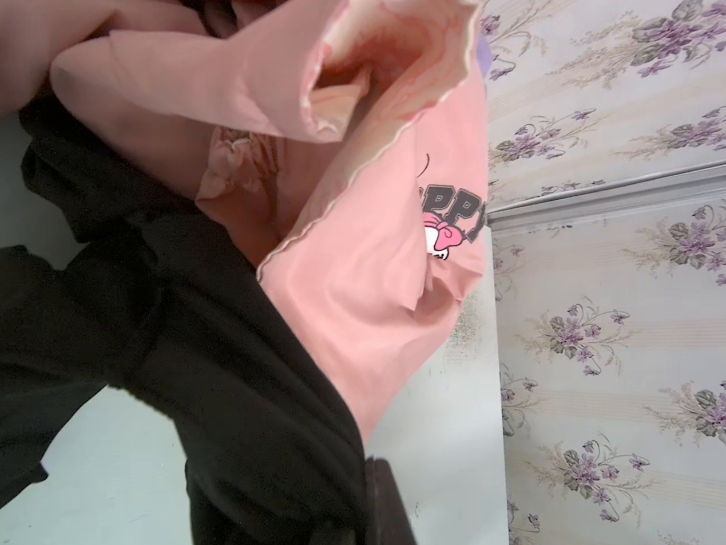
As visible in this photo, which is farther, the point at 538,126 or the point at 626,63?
the point at 538,126

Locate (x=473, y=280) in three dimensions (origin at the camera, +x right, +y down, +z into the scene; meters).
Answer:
(0.111, 0.007, 0.388)

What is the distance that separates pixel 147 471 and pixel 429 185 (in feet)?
0.812

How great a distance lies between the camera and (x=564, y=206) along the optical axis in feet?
2.212

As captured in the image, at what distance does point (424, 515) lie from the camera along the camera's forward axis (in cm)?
44.3

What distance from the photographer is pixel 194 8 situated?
0.179 meters

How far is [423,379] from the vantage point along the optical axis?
465 mm

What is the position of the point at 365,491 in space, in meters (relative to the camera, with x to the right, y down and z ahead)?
(0.000, 0.042, 0.081)

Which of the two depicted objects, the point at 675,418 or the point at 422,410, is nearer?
the point at 422,410

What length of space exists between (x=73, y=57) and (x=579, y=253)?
0.727m

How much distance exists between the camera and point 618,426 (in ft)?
2.057

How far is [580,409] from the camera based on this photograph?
661mm

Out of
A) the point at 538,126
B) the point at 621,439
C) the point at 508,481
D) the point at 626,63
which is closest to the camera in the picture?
the point at 626,63

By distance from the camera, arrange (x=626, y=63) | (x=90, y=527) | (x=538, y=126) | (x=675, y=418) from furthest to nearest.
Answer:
(x=675, y=418)
(x=538, y=126)
(x=626, y=63)
(x=90, y=527)

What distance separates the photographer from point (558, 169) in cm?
58.3

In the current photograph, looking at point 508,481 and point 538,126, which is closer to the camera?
point 538,126

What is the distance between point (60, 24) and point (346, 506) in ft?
0.588

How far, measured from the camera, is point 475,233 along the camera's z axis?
34.6 centimetres

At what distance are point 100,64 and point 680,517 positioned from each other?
2.678ft

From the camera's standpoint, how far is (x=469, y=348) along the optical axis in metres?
0.577

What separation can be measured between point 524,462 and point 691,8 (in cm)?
65.7

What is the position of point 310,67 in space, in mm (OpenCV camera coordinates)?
(-11, -42, 83)

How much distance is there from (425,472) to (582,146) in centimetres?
44.3
